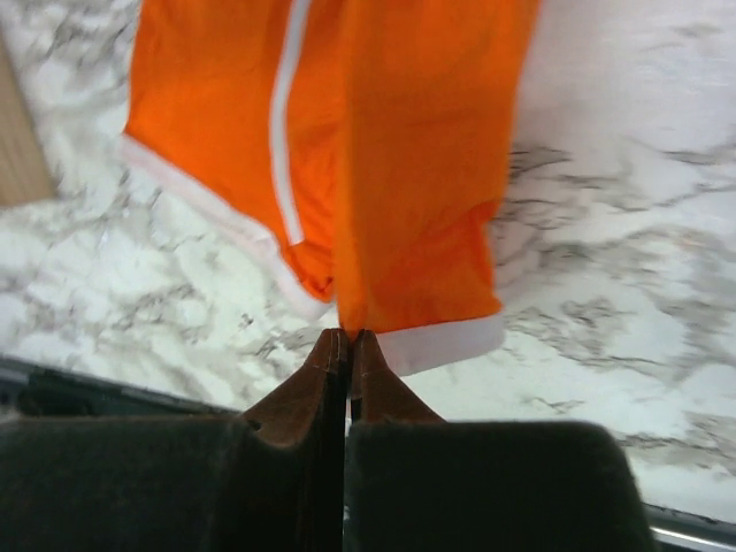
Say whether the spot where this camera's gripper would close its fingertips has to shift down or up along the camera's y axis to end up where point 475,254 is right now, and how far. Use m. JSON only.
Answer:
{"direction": "up", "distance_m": 0.032}

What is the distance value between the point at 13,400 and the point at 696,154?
689 mm

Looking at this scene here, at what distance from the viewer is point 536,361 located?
26.7cm

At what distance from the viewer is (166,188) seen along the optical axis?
330mm

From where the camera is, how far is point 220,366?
1.257 ft

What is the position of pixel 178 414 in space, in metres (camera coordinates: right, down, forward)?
(-0.187, 0.131, 0.435)

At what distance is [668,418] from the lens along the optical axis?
0.25 metres

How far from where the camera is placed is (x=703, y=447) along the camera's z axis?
0.811 ft

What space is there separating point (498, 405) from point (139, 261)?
30.4 centimetres

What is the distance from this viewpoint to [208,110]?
284 mm

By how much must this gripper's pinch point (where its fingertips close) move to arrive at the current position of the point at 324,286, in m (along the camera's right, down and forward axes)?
(-0.024, -0.015, 0.143)

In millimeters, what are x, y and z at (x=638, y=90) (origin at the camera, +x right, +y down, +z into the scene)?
(120, -85, 200)

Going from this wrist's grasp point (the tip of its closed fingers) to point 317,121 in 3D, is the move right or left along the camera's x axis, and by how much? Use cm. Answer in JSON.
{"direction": "left", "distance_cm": 2.5}

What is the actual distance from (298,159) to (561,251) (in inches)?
6.27

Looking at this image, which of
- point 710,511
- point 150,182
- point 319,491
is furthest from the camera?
point 150,182

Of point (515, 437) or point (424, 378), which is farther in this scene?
point (424, 378)

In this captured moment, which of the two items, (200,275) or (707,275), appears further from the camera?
(200,275)

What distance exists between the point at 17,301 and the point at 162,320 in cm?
21.5

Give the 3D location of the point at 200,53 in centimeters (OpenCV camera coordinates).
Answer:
(-10.4, -13.7, 27.2)

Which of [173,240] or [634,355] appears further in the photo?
[173,240]

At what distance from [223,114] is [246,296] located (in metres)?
0.13

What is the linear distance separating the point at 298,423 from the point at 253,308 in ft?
0.92

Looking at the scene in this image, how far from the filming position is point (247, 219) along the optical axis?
0.986 feet

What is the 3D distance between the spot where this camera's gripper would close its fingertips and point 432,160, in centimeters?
10.5

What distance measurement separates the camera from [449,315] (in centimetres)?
21.9

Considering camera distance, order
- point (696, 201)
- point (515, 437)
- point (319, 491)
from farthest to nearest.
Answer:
1. point (696, 201)
2. point (319, 491)
3. point (515, 437)

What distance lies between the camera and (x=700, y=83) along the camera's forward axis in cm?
19.1
